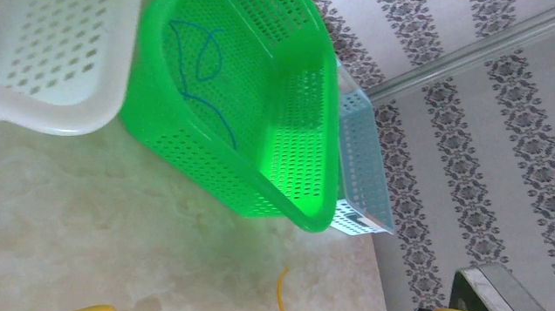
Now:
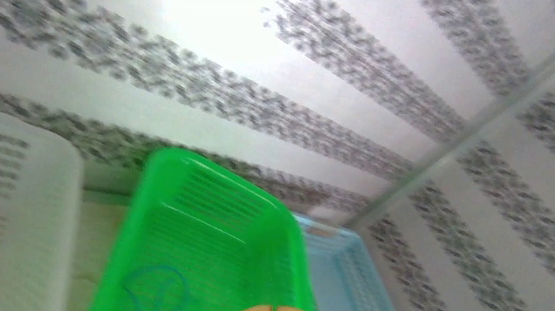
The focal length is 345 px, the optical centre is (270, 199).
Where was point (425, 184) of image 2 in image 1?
[443, 78]
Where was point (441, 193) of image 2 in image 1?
[455, 91]
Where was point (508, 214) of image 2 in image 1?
[510, 124]
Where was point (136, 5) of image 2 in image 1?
out of view
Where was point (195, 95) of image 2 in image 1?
out of view
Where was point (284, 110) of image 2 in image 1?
out of view
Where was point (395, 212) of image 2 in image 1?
[402, 101]
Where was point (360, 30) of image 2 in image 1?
out of view
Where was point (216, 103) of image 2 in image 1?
out of view
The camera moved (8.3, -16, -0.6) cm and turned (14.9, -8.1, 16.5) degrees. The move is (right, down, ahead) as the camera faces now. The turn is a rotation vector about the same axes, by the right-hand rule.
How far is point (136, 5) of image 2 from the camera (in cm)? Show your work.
Same point in image 1: out of view, so can't triangulate
Depth ~ 33.4 cm
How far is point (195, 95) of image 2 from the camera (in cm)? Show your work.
Same point in image 1: out of view, so can't triangulate
Depth ~ 44.2 cm
